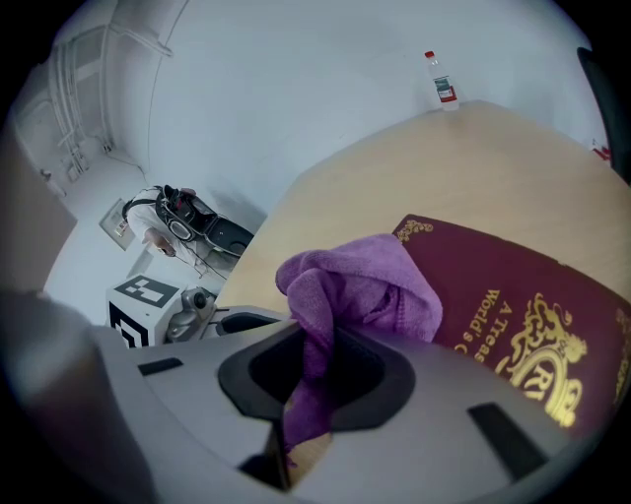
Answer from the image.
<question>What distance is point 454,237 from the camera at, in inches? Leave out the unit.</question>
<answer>3.7</answer>
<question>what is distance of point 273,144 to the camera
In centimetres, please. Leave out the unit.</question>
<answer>76.4</answer>
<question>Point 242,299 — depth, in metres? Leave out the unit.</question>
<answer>0.340</answer>
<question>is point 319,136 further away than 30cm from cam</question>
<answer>Yes.</answer>
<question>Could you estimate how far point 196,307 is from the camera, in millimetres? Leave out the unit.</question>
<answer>127</answer>
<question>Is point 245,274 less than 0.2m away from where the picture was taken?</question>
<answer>No.</answer>
